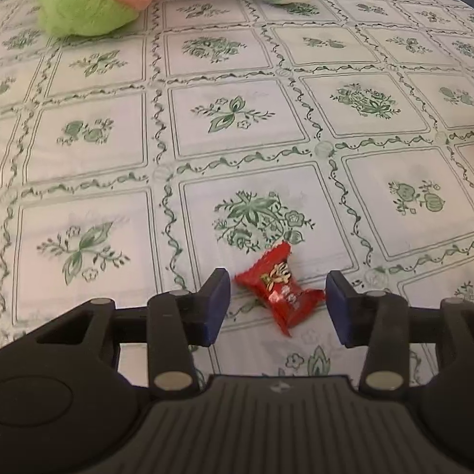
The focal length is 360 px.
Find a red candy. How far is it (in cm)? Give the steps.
Pixel: (271, 280)
Edges: (259, 259), (309, 314)
Span in pixels = √((309 - 259)² + (314 - 259)²) = 74 px
Actual span ≈ 3.6 cm
Depth = focal length · actual span / span in pixels = 360 · 3.6 / 74 = 17.5 cm
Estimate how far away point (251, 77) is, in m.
0.270
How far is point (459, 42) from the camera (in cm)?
38.0
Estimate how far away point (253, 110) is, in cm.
24.5
